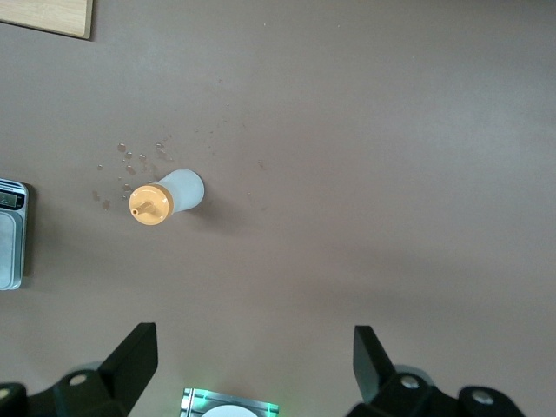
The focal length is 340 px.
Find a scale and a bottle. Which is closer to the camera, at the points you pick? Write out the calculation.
Scale: at (14, 195), depth ≈ 58.2 cm
Bottle: at (180, 191), depth ≈ 48.8 cm
Compare the depths: 48.8 < 58.2
Closer to the camera: bottle
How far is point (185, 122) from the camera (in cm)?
57.2
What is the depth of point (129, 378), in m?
0.12
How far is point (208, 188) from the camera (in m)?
0.59
